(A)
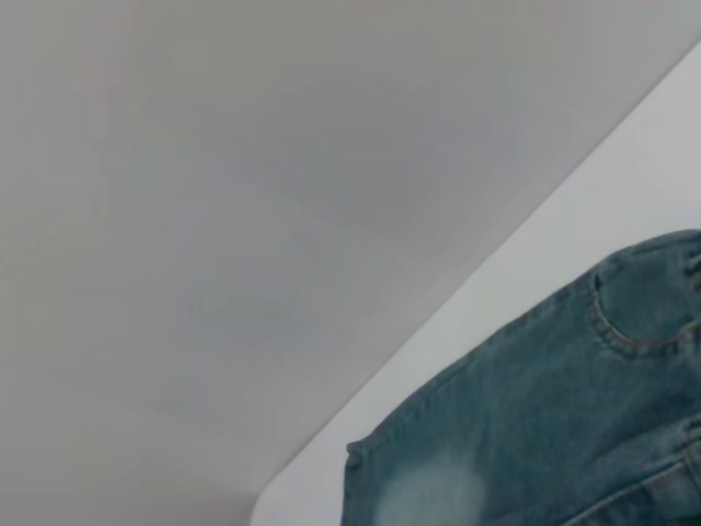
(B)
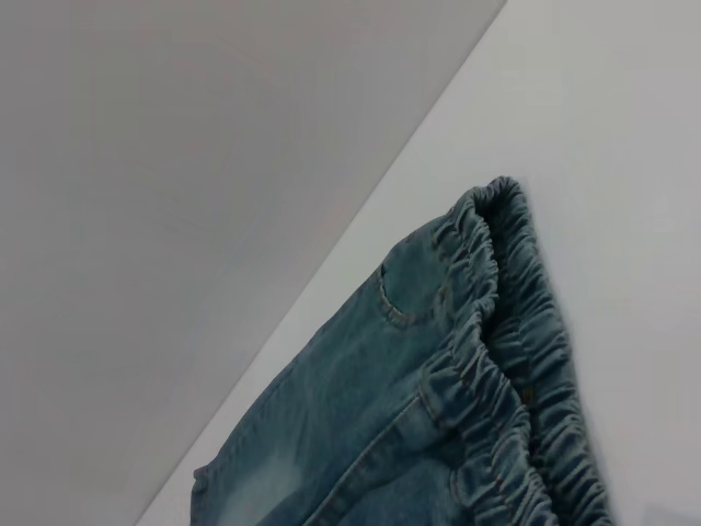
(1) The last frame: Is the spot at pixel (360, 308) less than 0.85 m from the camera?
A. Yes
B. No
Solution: A. Yes
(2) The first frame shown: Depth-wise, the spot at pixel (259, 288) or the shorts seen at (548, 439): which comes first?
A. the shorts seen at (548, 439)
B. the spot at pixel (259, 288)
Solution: A. the shorts seen at (548, 439)
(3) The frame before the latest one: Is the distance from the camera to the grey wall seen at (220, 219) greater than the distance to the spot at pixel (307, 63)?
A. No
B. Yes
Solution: B. Yes
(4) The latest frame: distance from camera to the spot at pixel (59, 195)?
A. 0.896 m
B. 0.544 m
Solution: B. 0.544 m
